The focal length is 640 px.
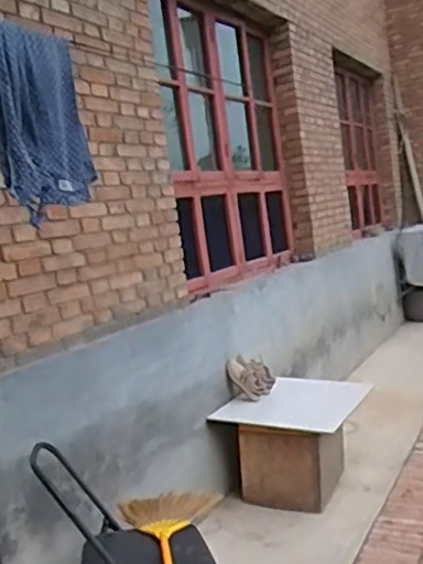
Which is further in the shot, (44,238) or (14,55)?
(44,238)

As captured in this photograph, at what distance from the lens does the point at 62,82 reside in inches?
51.62

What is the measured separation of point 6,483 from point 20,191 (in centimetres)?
125.3

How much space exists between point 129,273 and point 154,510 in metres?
1.008

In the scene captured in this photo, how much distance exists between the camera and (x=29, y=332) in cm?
226.5

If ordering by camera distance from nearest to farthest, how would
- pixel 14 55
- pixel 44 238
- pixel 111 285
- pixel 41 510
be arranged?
pixel 14 55 < pixel 41 510 < pixel 44 238 < pixel 111 285

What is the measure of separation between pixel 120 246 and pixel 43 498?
43.85 inches

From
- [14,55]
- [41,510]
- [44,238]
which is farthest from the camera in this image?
[44,238]

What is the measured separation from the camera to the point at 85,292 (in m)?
2.580

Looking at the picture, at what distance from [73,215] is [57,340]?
1.660 feet

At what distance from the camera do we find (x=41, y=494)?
2.129 meters

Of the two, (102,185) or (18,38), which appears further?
(102,185)

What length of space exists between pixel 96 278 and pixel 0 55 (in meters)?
1.559

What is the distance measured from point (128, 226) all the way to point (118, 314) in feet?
1.352

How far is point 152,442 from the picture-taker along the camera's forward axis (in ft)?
9.185

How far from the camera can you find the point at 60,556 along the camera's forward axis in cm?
233.5

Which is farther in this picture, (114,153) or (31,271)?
(114,153)

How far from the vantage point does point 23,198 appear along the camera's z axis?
117.4 centimetres

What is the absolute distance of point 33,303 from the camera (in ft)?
7.496

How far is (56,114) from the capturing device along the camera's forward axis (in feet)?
4.216

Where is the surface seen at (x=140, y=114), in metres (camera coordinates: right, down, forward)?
(-0.321, -0.759, 2.865)

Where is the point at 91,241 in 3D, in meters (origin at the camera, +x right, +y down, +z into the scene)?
(-0.497, -0.168, 2.635)

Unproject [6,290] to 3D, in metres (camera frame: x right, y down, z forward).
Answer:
(-0.711, 0.028, 2.179)
